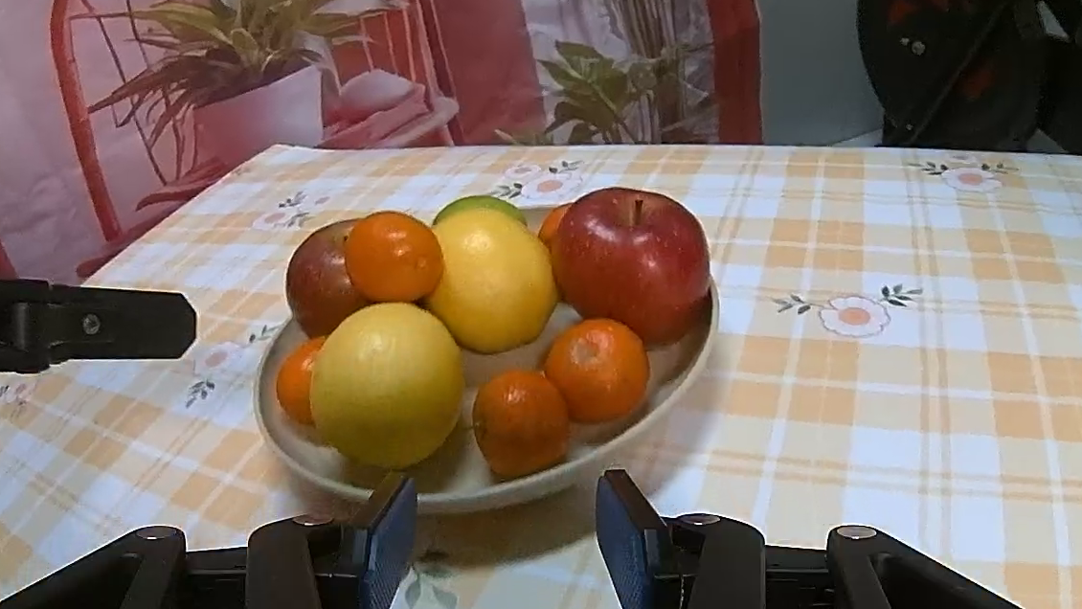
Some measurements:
Which way in the image should the red apple @ (630, 253) be dragged so it ends up nearer the exercise bike @ (965, 63), left or right?
right
If the image were mistakenly rotated 180 degrees, which side of centre would the exercise bike @ (965, 63) land on, right or left?
left
